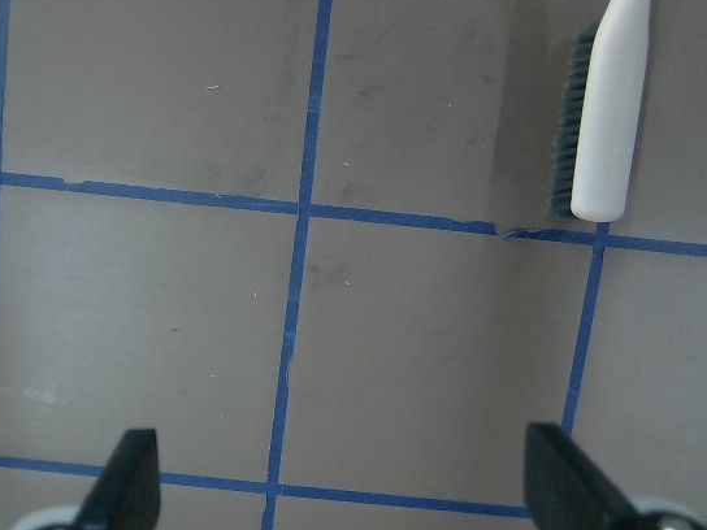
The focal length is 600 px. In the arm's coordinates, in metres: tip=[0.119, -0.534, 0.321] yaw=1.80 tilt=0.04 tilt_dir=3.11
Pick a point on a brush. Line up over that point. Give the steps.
Brush: pixel (611, 131)
Going straight down, the gripper lands at: (308, 267)
Offset right in the image: about 0.208 m
Offset up in the image: about 0.098 m
Image right, in the arm's axes = (cos(yaw), sin(yaw)) = (cos(1.80), sin(1.80)) = (-0.227, 0.974)
Image up, in the arm's axes = (-sin(yaw), cos(yaw)) = (-0.974, -0.227)
Move = offset right * image right + offset up * image up = 0.208 * (-0.227, 0.974) + 0.098 * (-0.974, -0.227) = (-0.143, 0.180) m
Goal = tip + move = (0.119, -0.534) + (-0.143, 0.180) = (-0.024, -0.354) m
Distance to move = sqrt((-0.143)^2 + 0.180^2) = 0.230 m
Lined up before moving (within 0.02 m)? 0.230 >= 0.02, so no
